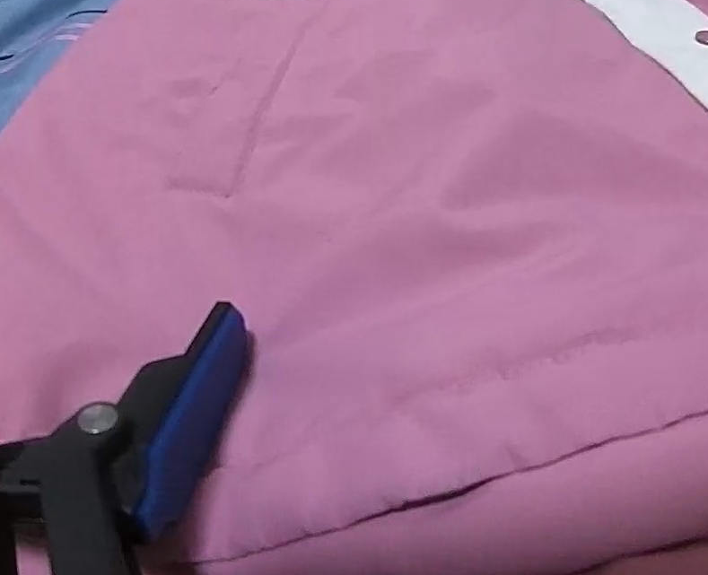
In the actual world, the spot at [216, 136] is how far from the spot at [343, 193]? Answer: around 49 mm
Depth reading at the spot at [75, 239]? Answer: around 131 mm
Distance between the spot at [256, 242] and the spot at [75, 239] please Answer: around 49 mm
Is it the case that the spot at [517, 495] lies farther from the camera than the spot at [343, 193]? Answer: nope
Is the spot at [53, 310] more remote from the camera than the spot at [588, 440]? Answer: yep
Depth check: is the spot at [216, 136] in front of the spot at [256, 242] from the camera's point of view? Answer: nope
